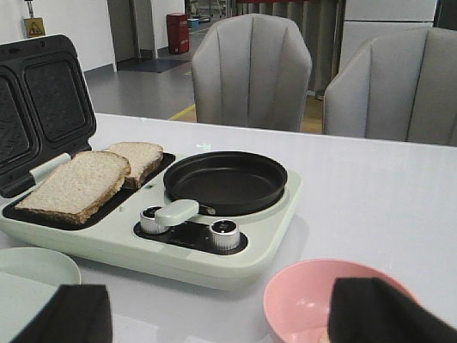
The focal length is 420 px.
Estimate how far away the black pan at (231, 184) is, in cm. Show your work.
True size ≈ 15.6 cm
Edge pixels: (164, 183), (285, 183)
Size in pixels = 285 − 164 = 121 px
Distance = focal length × true size / size in pixels = 420 × 15.6 / 121 = 54.1 cm
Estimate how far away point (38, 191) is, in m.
0.551
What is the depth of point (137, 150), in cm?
65.9
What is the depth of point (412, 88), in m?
1.243
